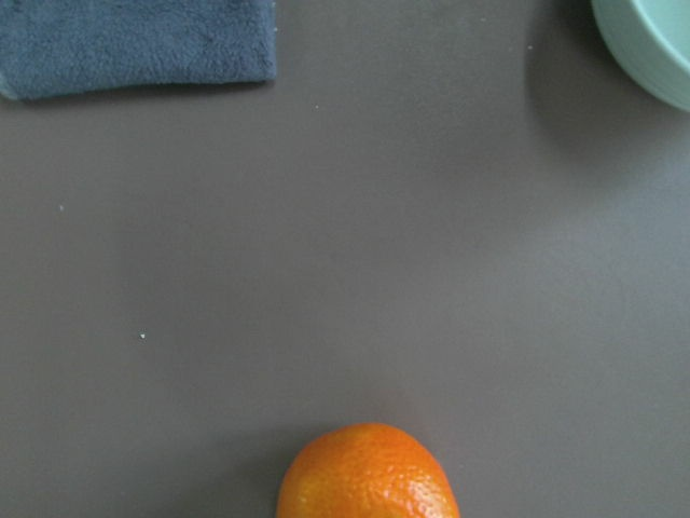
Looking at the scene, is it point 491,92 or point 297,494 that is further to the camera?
point 491,92

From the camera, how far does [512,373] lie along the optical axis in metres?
0.23

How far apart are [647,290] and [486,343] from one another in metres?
0.08

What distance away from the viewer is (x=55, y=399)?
0.22m

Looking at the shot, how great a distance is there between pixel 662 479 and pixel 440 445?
0.10 metres

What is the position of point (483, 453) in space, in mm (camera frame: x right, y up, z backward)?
(62, -89, -226)

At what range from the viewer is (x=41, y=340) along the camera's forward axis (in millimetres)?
224

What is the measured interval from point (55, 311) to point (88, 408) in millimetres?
46

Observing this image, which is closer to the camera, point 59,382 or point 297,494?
point 297,494

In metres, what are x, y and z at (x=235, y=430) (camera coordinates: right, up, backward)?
(-0.050, -0.078, -0.224)

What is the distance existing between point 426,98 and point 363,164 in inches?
1.67

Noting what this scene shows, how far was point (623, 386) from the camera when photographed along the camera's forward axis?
22.8 cm

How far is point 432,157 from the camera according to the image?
231 mm

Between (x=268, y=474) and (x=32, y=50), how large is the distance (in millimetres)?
211

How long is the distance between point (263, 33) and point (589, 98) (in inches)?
6.00

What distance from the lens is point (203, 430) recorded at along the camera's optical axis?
224mm

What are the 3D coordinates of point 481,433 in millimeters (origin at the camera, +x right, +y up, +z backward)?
(61, -80, -226)

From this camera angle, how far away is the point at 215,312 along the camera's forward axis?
8.90 inches

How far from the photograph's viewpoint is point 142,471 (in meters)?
0.22

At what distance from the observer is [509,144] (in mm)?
231
